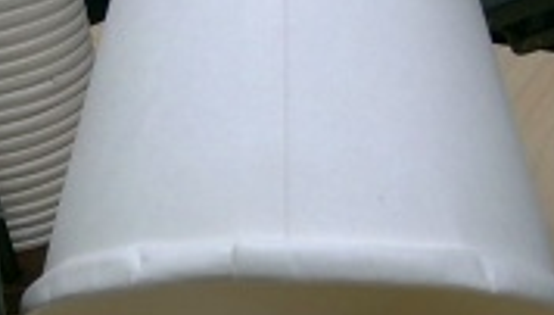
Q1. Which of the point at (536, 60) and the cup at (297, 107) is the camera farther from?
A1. The point at (536, 60)

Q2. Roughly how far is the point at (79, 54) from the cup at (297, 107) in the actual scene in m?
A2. Approx. 0.174 m

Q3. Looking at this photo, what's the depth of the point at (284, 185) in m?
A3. Approx. 0.066 m

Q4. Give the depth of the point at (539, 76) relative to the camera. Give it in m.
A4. Approx. 0.384 m

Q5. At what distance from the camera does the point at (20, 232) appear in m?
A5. Approx. 0.228 m

